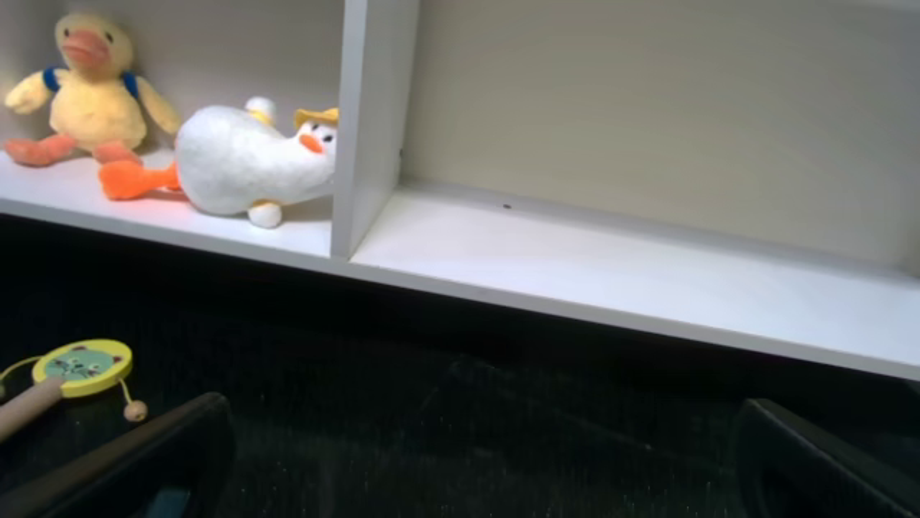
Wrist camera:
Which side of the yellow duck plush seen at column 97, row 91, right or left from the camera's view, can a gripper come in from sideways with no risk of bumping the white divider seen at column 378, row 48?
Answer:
left
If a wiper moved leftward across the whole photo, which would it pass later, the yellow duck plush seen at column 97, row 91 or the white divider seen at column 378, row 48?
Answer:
the yellow duck plush
